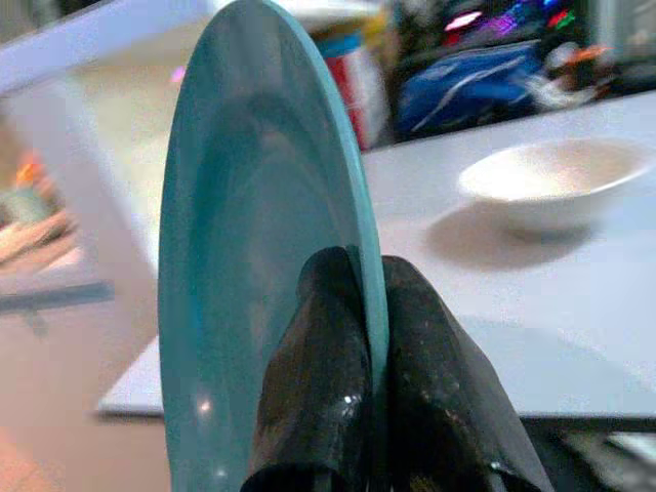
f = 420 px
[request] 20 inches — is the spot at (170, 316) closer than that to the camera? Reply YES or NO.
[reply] YES
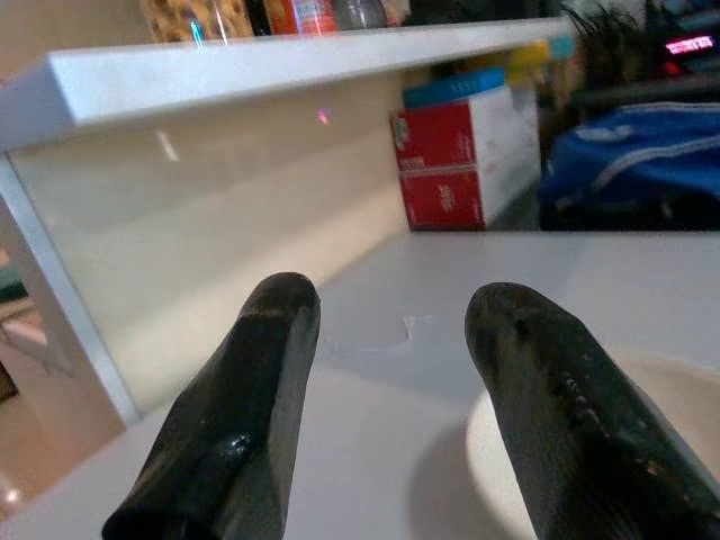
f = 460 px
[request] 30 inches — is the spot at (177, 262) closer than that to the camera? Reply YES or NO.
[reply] YES
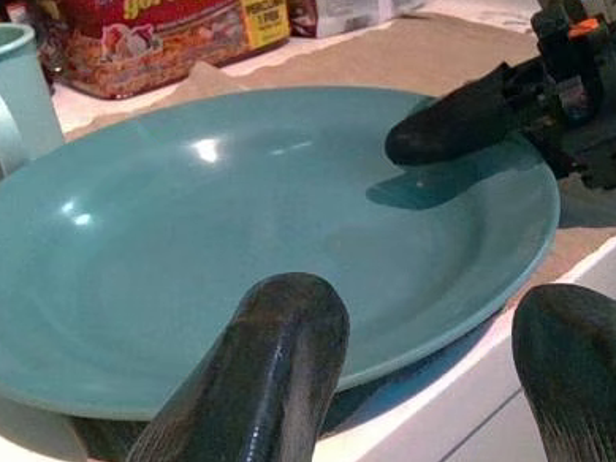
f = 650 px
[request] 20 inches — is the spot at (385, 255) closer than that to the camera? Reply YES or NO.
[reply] YES
